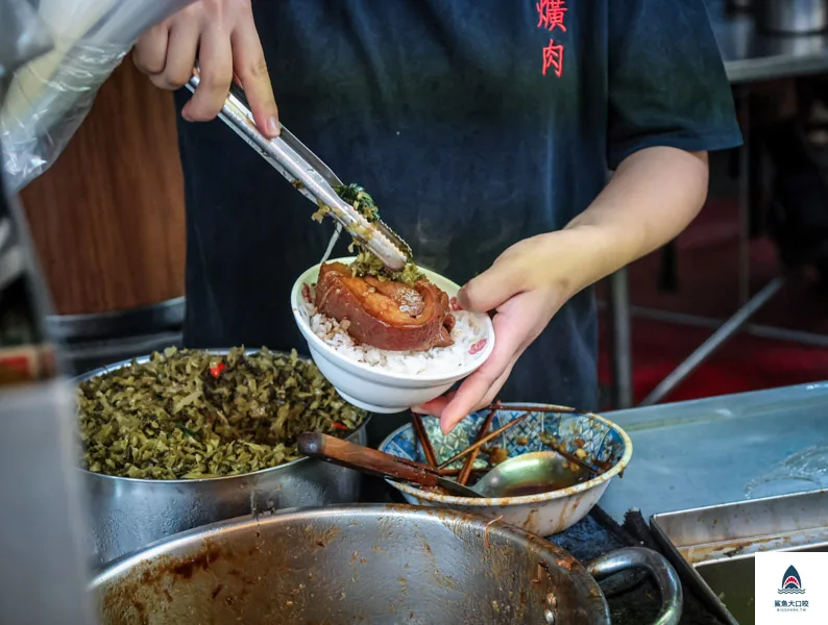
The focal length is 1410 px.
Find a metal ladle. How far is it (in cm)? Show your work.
Position in the image: (419, 474)
Opposite edges: (298, 449), (580, 480)
Span in the image = √((580 - 298)² + (480 - 449)²) = 284 px
Actual span ≈ 17.7 cm
Depth = focal length · actual span / span in the image = 1410 · 17.7 / 284 = 87.9 cm
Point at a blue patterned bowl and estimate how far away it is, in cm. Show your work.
Position in the image: (519, 444)
Opposite edges: (380, 450), (628, 460)
Span in the image = √((628 - 380)² + (460 - 450)²) = 248 px
Actual span ≈ 16.3 cm
Depth = focal length · actual span / span in the image = 1410 · 16.3 / 248 = 92.7 cm
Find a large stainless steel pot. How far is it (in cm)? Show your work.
Position in the image: (202, 498)
Opposite edges: (92, 513), (359, 475)
Span in the image = √((359 - 92)² + (513 - 475)²) = 270 px
Actual span ≈ 15.1 cm
Depth = focal length · actual span / span in the image = 1410 · 15.1 / 270 = 78.9 cm
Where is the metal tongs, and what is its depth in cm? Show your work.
Position in the image: (312, 179)
Opposite edges: (193, 73), (406, 263)
Span in the image = √((406 - 193)² + (263 - 73)²) = 285 px
Actual span ≈ 17.3 cm
Depth = focal length · actual span / span in the image = 1410 · 17.3 / 285 = 85.6 cm
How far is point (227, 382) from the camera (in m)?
0.925
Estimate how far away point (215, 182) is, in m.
1.112
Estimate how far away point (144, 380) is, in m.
0.921
